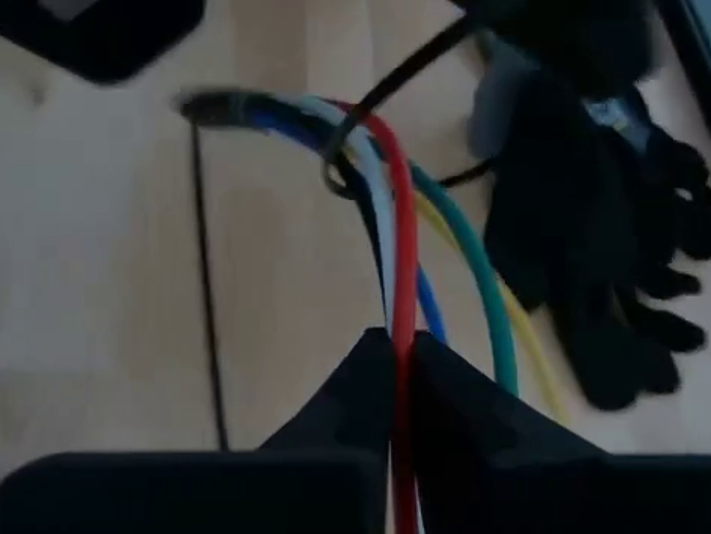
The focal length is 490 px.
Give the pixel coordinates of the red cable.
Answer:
[397, 321]

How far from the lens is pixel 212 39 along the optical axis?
28.1 cm

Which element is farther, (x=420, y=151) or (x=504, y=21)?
(x=420, y=151)

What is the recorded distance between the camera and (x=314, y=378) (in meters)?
0.227

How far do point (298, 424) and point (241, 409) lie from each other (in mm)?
157

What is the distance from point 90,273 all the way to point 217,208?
0.065 m

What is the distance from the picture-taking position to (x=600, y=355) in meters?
0.269

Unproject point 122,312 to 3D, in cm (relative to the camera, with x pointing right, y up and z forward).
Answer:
(-10.1, -2.0, 21.1)

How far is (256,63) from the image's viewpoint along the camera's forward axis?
0.284 meters

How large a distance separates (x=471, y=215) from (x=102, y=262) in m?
0.199

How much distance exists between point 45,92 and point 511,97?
239mm

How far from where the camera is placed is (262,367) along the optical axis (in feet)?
0.726

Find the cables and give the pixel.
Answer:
[495, 304]

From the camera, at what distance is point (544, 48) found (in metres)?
0.098

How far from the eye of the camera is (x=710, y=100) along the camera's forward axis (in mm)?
410

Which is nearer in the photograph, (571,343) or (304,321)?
(304,321)

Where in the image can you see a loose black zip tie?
(206, 282)

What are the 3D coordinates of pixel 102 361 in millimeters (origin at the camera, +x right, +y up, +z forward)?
(-105, -39, 201)

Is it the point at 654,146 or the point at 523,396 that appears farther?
the point at 654,146

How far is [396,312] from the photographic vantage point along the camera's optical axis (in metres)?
0.102
